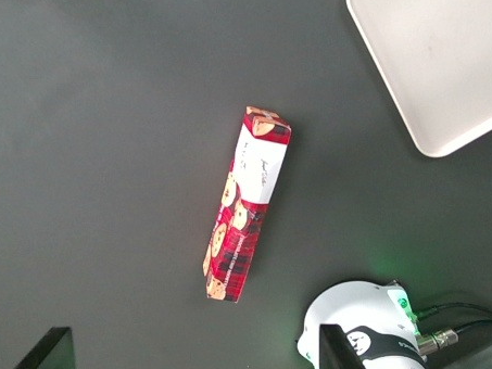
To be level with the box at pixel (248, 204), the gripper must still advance 13.0 inches.
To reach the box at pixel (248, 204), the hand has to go right.
